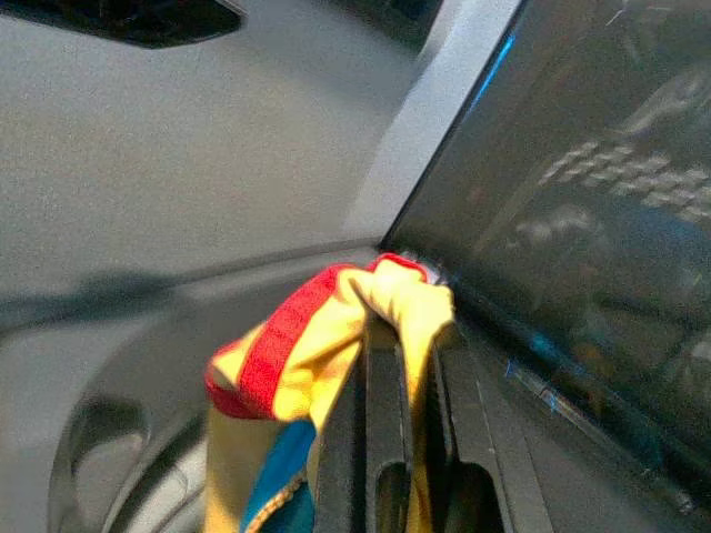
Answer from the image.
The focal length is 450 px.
1. Looking at this photo, is the surface at <539, 270> or the surface at <359, 274> farther from where the picture was taken? Tell me briefly.
The surface at <539, 270> lies farther out.
2. the depth at the surface at <443, 183> in metres? Round it. Tell me briefly.
Close to 0.35 meters.
3. The surface at <178, 351> vs the surface at <212, 386>, which is nearer the lens? Tell me briefly.
The surface at <212, 386>.
4. Camera distance of the surface at <38, 184> in metres? Round it. Tell me briefly.
0.29 meters, roughly.
5. At what distance from the camera does the surface at <700, 410> appear in metres? Round it. Tell me briefly.
It's roughly 0.27 meters from the lens.
